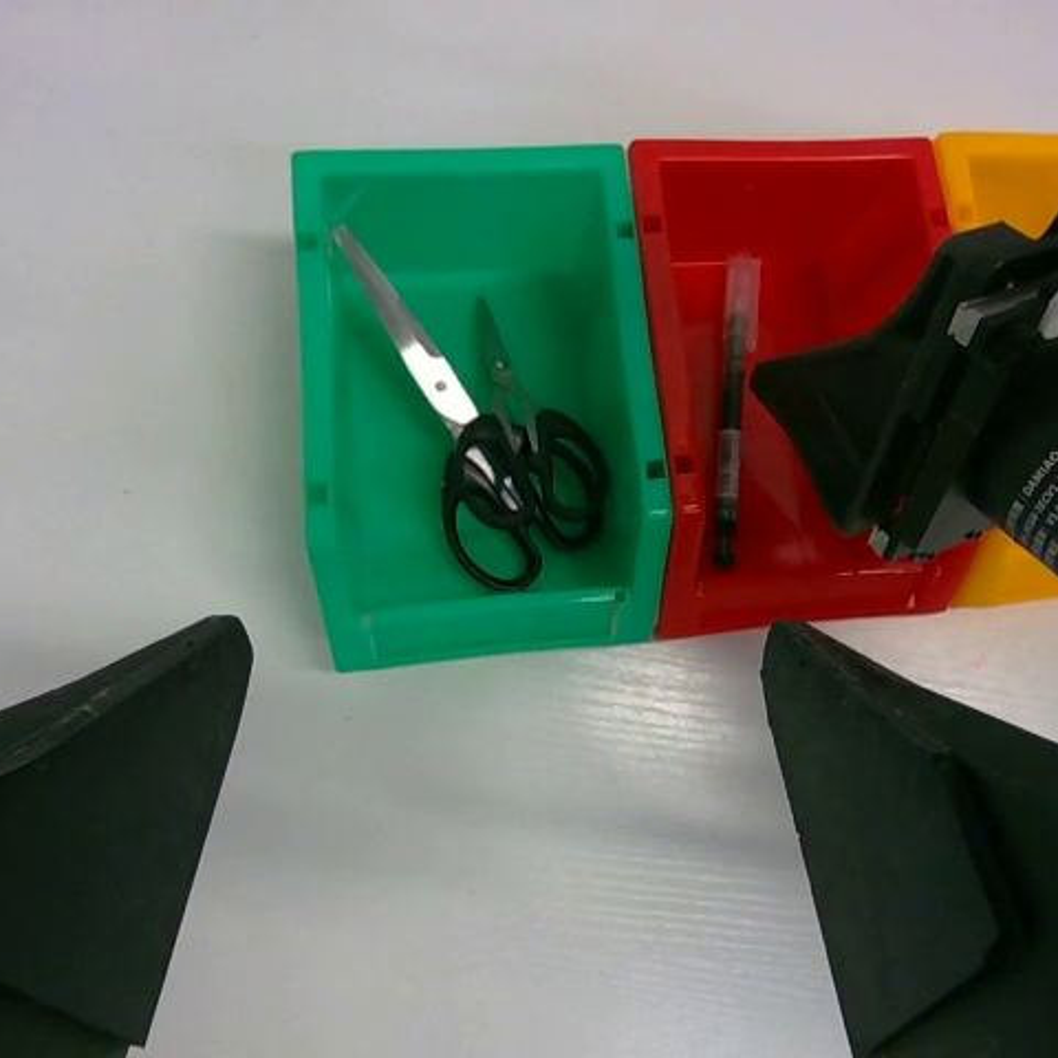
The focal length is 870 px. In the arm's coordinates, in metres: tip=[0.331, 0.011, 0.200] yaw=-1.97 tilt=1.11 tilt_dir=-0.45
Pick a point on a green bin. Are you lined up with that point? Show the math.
Green bin: at (463, 629)
Spot straight below the gripper: (472, 694)
Gap right in the picture ≈ -0.005 m
Gap up in the picture ≈ 0.022 m
Picture right, in the arm's axes = (cos(yaw), sin(yaw)) = (cos(-1.97), sin(-1.97)) = (-0.389, -0.921)
Picture up, in the arm's axes = (-sin(yaw), cos(yaw)) = (0.921, -0.389)
Move = gap right · picture right + gap up · picture up = -0.005 · (-0.389, -0.921) + 0.022 · (0.921, -0.389) = (0.022, -0.004) m
Target = tip + move = (0.331, 0.011) + (0.022, -0.004) = (0.353, 0.007) m
Length of the move = √(0.022² + (-0.004)²) = 0.022 m
Lined up (within 0.02 m)? 0.022 ≥ 0.02, so no
